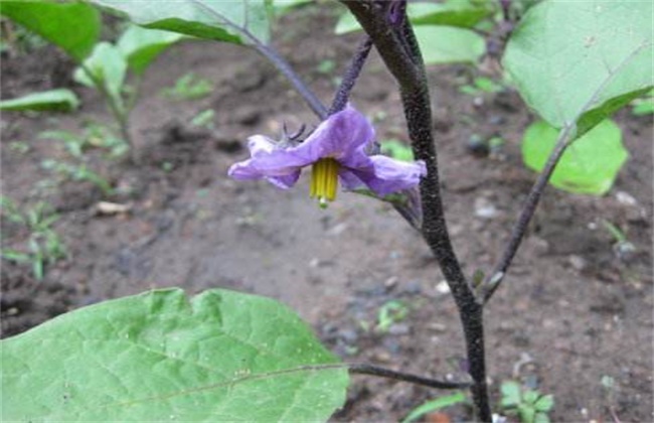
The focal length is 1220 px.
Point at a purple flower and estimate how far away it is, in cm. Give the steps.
Position in the image: (329, 159)
Edge pixels: (232, 165), (424, 163)
Size in the image = √((424 - 232)² + (165 - 163)²) = 192 px
Actual size ≈ 4.6 cm
Depth = focal length · actual size / size in the image = 1220 · 4.6 / 192 = 29.2 cm
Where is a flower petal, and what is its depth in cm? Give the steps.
Position in the image: (337, 136)
Edge pixels: (289, 152), (369, 123)
Size in the image = √((369 - 289)² + (152 - 123)²) = 85 px
Actual size ≈ 2.0 cm
Depth = focal length · actual size / size in the image = 1220 · 2.0 / 85 = 28.7 cm
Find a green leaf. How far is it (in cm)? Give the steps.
Position in the image: (578, 157)
Edge pixels: (522, 148), (623, 163)
Size in the image = √((623 - 522)² + (163 - 148)²) = 102 px
Actual size ≈ 3.8 cm
Depth = focal length · actual size / size in the image = 1220 · 3.8 / 102 = 45.5 cm
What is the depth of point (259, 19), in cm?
34.2
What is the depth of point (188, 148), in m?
0.594
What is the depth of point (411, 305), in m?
0.458
